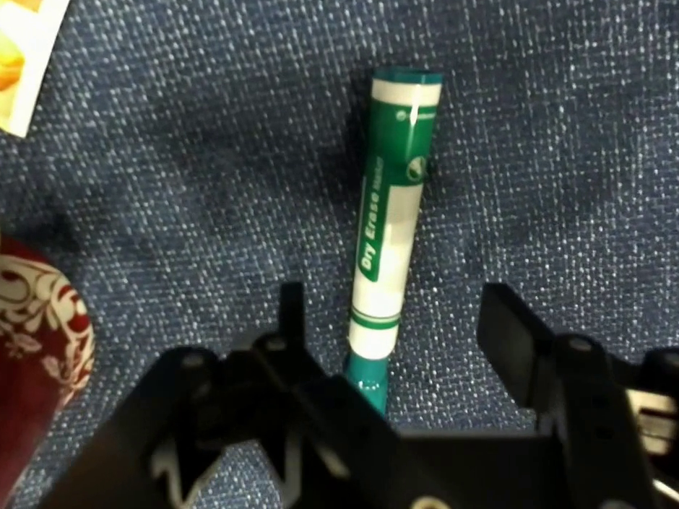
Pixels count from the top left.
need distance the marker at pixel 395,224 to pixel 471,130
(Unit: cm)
3.9

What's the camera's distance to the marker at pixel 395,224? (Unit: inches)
6.5

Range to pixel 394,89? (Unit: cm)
14.8

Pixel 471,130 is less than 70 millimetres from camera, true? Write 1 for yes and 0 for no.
0

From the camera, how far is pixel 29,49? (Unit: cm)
14.4

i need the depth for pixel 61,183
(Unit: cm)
16.3

